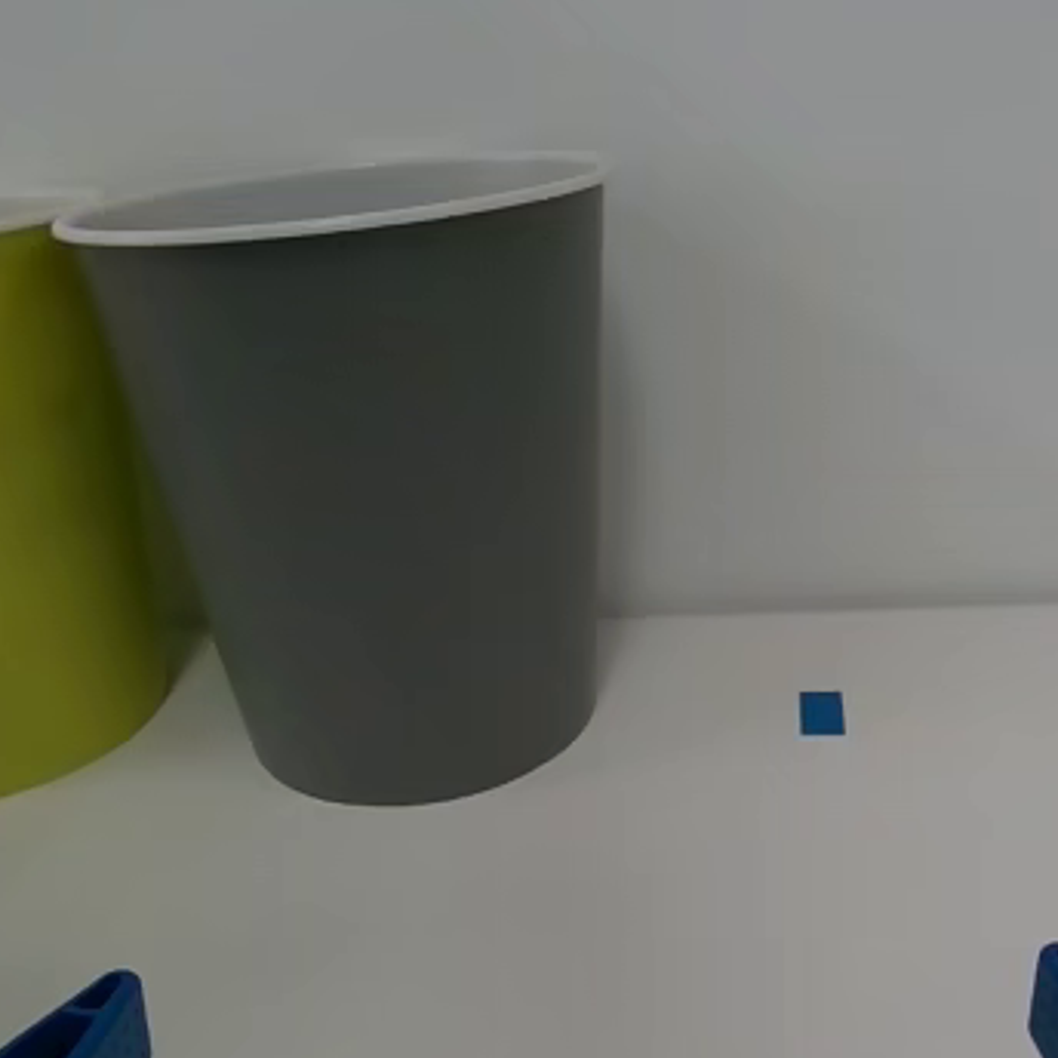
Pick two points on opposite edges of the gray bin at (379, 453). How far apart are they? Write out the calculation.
Physical size ~ 29.1 cm
Edge pixels: (325, 172), (404, 801)
Apparent size = sqrt((404 - 325)**2 + (801 - 172)**2) = 634 px
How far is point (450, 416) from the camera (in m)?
0.42
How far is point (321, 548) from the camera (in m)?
0.44
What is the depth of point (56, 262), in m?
0.49
